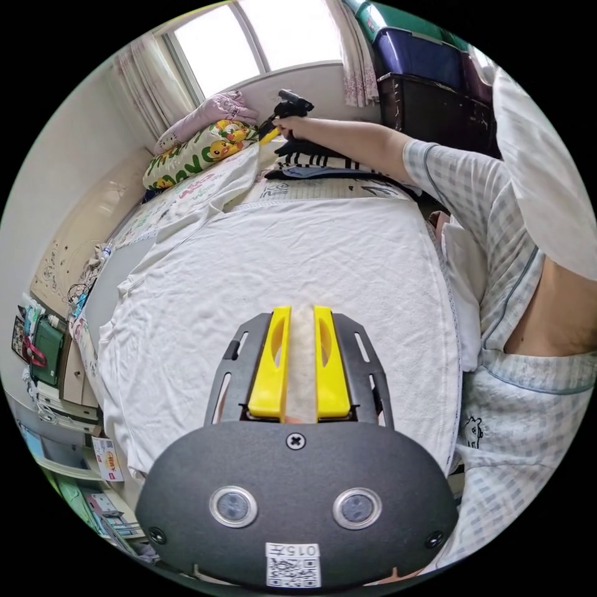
Is pixel (403, 208) less than 60 centimetres out from the lens?
(A) No
(B) Yes
(B)
I'm checking: pixel (251, 247) further than 17 centimetres from the camera?
(A) No
(B) Yes
(B)
Estimate the distance between the camera and pixel (454, 348).
(A) 21 centimetres
(B) 34 centimetres
(A)
Estimate depth: pixel (347, 169).
(A) 100 centimetres
(B) 21 centimetres
(C) 45 centimetres
(D) 9 centimetres
(C)
Relative to pixel (398, 339), how far back does pixel (194, 267) sit?
(A) 17 centimetres
(B) 4 centimetres
(C) 8 centimetres
(A)
What is the true 3D distance from pixel (398, 339) to pixel (194, 267)?
(A) 94 centimetres
(B) 47 centimetres
(C) 12 centimetres
(D) 24 centimetres
(B)
How far away from the viewer does pixel (223, 341) sit?
(A) 60 centimetres
(B) 41 centimetres
(C) 28 centimetres
(D) 86 centimetres
(C)
